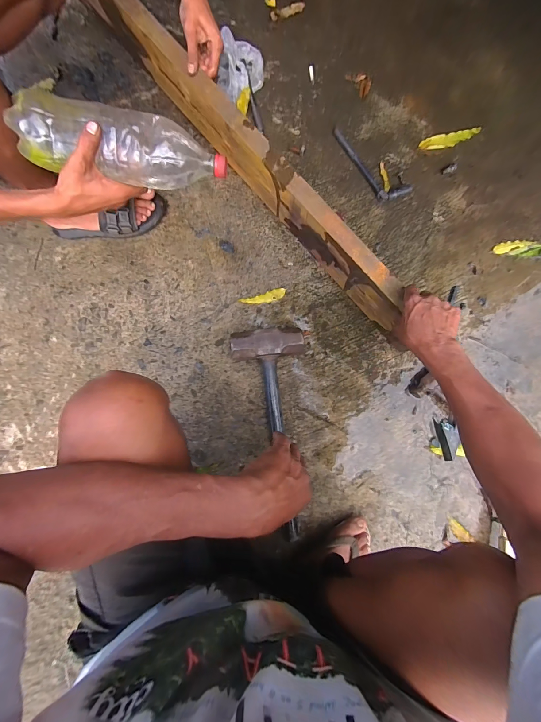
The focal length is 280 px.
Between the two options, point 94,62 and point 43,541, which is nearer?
point 43,541

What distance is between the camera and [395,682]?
274 mm

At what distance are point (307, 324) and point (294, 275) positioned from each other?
0.406ft

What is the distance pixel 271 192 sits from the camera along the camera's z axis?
61.0 cm

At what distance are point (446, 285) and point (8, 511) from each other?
86.6 centimetres

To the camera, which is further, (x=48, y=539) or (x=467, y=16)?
(x=467, y=16)

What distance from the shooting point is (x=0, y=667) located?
0.171m

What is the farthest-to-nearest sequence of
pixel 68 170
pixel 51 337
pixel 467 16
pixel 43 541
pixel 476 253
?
pixel 467 16
pixel 476 253
pixel 51 337
pixel 68 170
pixel 43 541

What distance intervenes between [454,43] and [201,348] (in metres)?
1.090

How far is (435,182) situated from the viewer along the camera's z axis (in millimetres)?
729

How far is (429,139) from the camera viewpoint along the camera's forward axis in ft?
2.437

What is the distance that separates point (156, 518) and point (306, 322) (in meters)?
0.511

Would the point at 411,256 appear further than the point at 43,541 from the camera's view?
Yes

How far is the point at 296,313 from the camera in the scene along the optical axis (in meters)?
0.667

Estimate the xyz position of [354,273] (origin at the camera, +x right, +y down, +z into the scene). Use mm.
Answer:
(178, -184, 595)

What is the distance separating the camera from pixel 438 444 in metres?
0.646

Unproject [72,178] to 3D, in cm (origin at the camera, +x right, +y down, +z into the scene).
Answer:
(-28.3, -26.0, 40.1)

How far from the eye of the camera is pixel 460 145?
74.7 centimetres

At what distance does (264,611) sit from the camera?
0.291 meters

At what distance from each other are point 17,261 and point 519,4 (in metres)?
1.561

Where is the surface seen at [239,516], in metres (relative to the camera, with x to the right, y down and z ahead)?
(-0.029, 0.143, 0.260)

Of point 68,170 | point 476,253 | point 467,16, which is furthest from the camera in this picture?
point 467,16

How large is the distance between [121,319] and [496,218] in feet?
3.180
